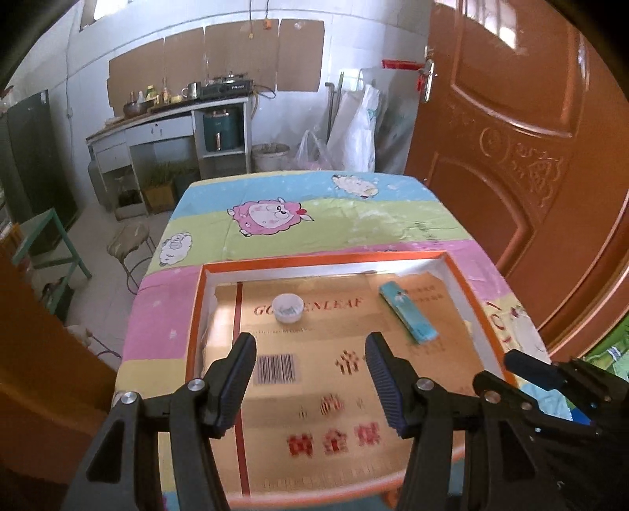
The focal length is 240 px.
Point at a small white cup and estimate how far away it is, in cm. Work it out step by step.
Position in the image: (288, 309)
Endpoints: (272, 308), (304, 308)
Size in the image = 304 − 272 = 32 px
Physical size ≈ 3.1 cm
Distance = focal length × physical size / size in the image = 240 × 3.1 / 32 = 23.2 cm
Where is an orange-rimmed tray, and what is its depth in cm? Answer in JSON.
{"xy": [199, 311], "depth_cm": 21.3}
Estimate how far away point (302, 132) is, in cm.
170.1
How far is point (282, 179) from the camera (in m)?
0.468
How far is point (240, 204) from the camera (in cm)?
39.4
